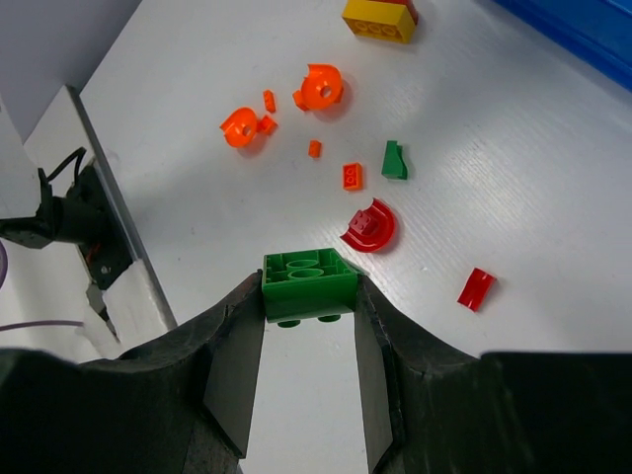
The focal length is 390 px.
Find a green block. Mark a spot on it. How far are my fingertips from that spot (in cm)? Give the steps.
Where the fingertips would meet: at (309, 283), depth ≈ 14.9 cm
Green block: at (393, 168), depth ≈ 34.6 cm
Forward = object depth - fingertip depth = 34.6 - 14.9 = 19.7 cm
Right of the fingertips ≈ 6.7 cm
Down from the fingertips ≈ -7.8 cm
Distance = sqrt(forward^2 + right^2 + down^2) = sqrt(19.7^2 + 6.7^2 + (-7.8)^2) = 22.2 cm
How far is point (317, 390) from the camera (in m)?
0.37
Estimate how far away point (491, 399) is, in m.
0.03
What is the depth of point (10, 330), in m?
0.69
